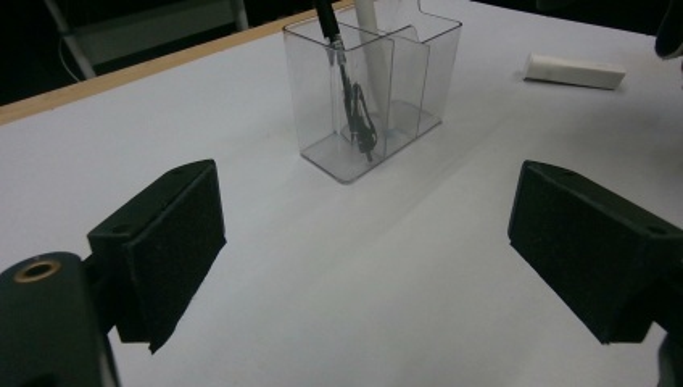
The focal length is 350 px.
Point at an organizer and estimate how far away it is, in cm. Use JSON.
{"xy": [397, 55], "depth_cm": 22.7}
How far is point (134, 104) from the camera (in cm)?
36.9
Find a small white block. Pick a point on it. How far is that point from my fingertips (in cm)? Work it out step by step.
Where the fingertips would meet: at (372, 199), depth ≈ 11.2 cm
Small white block: at (551, 68), depth ≈ 36.3 cm
Ahead = object depth - fingertip depth = 36.3 - 11.2 = 25.1 cm
Right of the fingertips ≈ 21.0 cm
Down from the fingertips ≈ -13.3 cm
Distance = √(ahead² + right² + down²) = √(25.1² + 21.0² + (-13.3)²) = 35.3 cm
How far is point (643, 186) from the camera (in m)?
0.26
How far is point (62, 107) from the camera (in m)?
0.37
